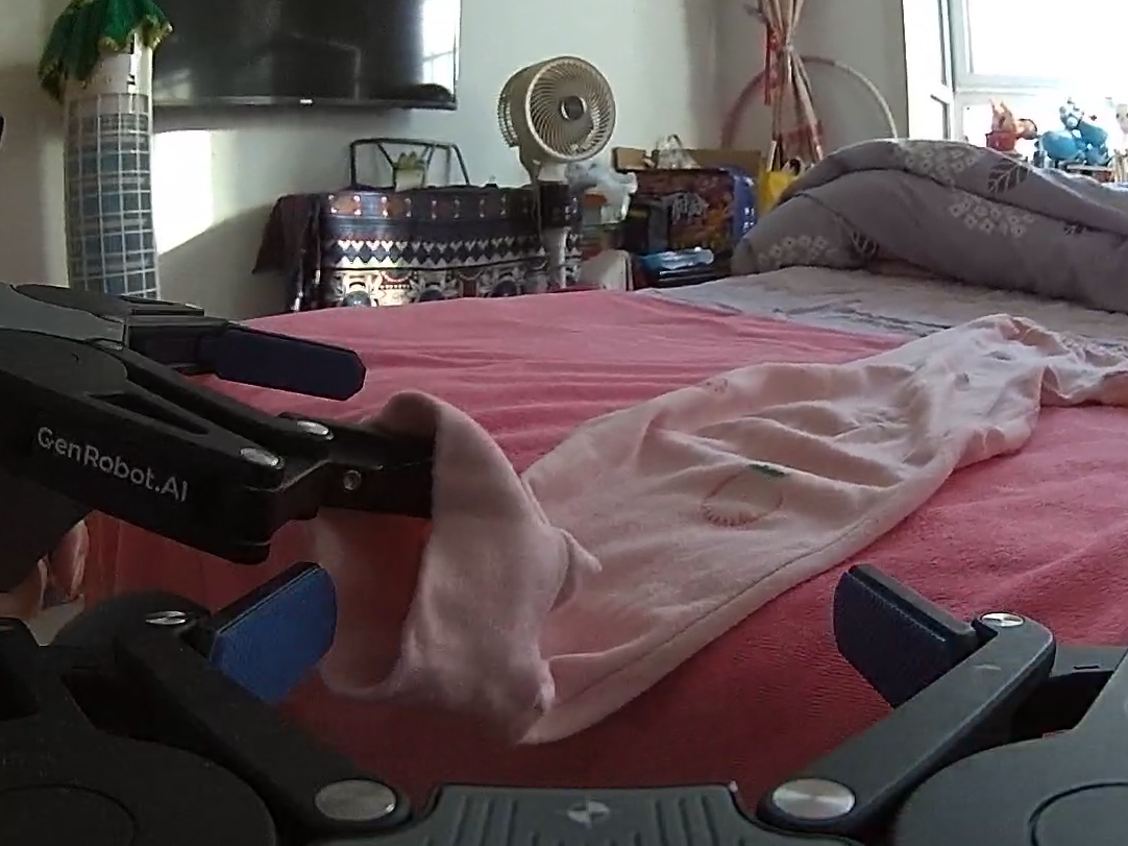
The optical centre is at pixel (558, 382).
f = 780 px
so where's the fan relative to the camera? x, y, z please, in cm, axes x right, y down, z forward.
Answer: [-8.0, -62.8, 175.6]
